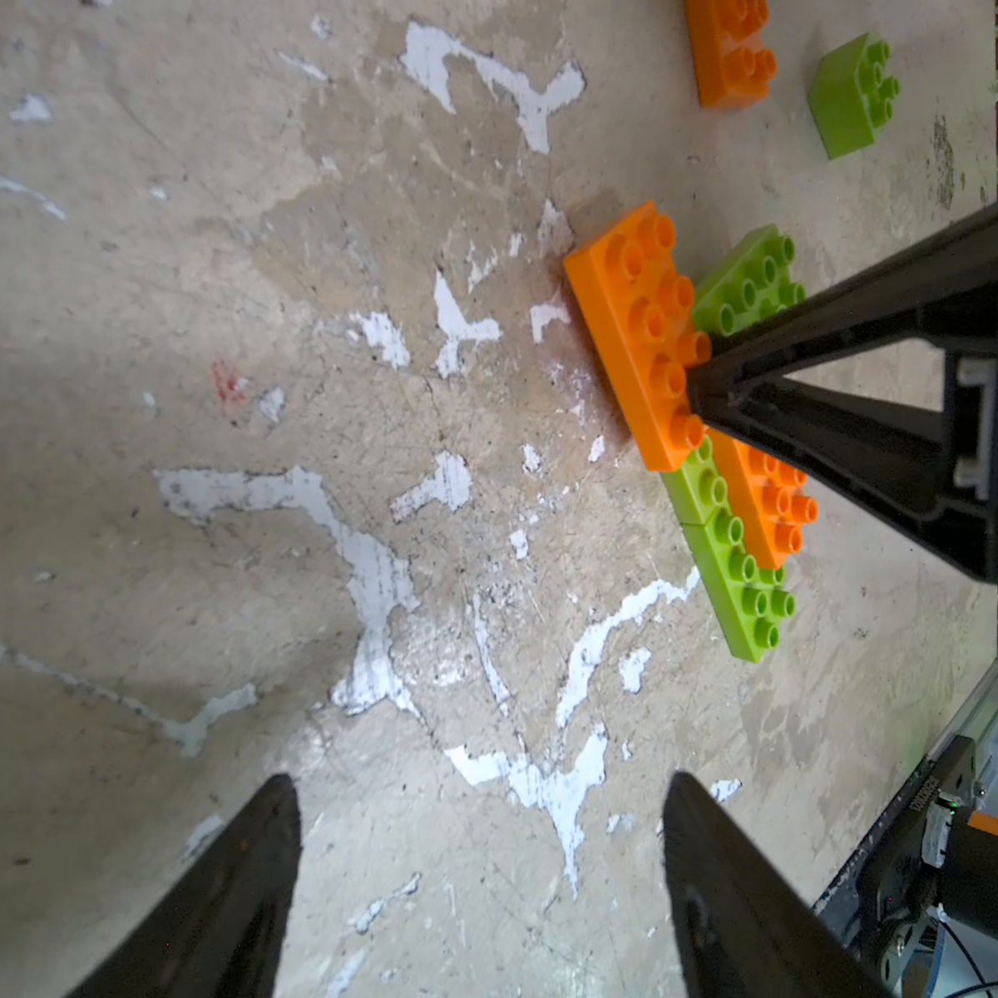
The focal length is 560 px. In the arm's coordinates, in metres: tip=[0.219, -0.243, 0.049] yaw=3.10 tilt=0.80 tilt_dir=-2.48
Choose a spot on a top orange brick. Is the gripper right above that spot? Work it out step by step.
Top orange brick: pixel (635, 296)
Where the gripper would land: (378, 731)
Gap right in the image ≈ 0.065 m
Gap up in the image ≈ 0.100 m
Image right, in the arm's axes = (cos(yaw), sin(yaw)) = (cos(3.10), sin(3.10)) = (-0.999, 0.042)
Image up, in the arm's axes = (-sin(yaw), cos(yaw)) = (-0.042, -0.999)
Move = gap right · image right + gap up · image up = 0.065 · (-0.999, 0.042) + 0.100 · (-0.042, -0.999) = (-0.069, -0.097) m
New position = tip + move = (0.219, -0.243) + (-0.069, -0.097) = (0.150, -0.340) m
Length of the move = √((-0.069)² + (-0.097)²) = 0.119 m
Lined up (within 0.02 m)? 0.119 ≥ 0.02, so no
